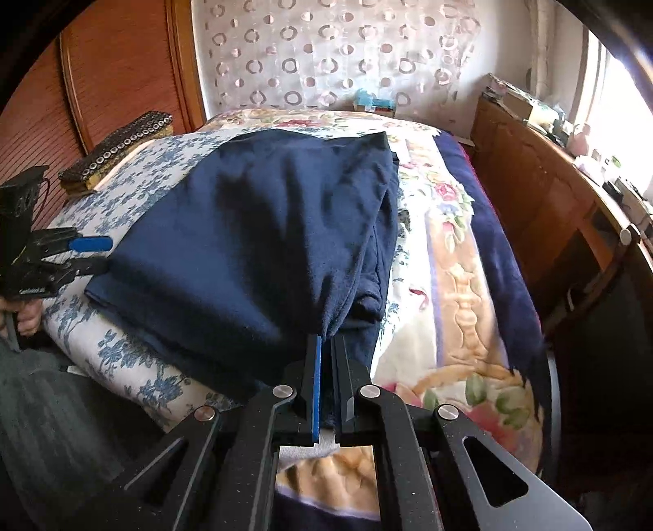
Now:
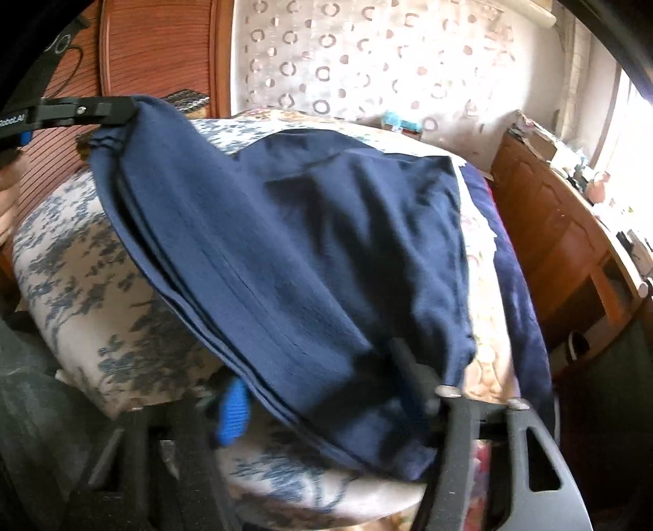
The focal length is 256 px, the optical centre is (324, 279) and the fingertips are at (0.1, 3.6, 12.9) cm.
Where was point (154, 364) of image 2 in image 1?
[136, 345]
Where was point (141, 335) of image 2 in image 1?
[126, 327]
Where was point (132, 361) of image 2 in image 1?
[121, 346]
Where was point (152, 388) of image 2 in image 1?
[135, 362]
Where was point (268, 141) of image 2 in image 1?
[221, 150]
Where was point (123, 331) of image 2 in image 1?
[114, 326]
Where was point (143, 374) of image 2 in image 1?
[129, 353]
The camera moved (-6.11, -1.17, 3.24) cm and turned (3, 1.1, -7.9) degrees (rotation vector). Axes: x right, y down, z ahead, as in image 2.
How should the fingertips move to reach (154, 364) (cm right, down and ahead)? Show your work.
Same point in image 1: (136, 345)
Lens distortion: too large to triangulate
Estimated depth ~ 12.7 cm
Right of the camera ~ -10.7 cm
Down from the camera ~ 5.3 cm
Offset = (right, down, depth) - fingertips = (-10.7, 5.3, 12.7) - (0.1, 3.6, 12.9) = (-10.8, 1.7, -0.2) cm
Would closing now pinch that exact spot? no
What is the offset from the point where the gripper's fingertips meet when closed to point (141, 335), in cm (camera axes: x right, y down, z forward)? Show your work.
Same point in image 1: (126, 327)
Lens distortion: too large to triangulate
Estimated depth ~ 13.8 cm
Right of the camera ~ -12.5 cm
Down from the camera ~ 3.8 cm
Offset = (right, down, depth) - fingertips = (-12.5, 3.8, 13.8) - (0.1, 3.6, 12.9) = (-12.6, 0.2, 0.9) cm
Would closing now pinch that exact spot? no
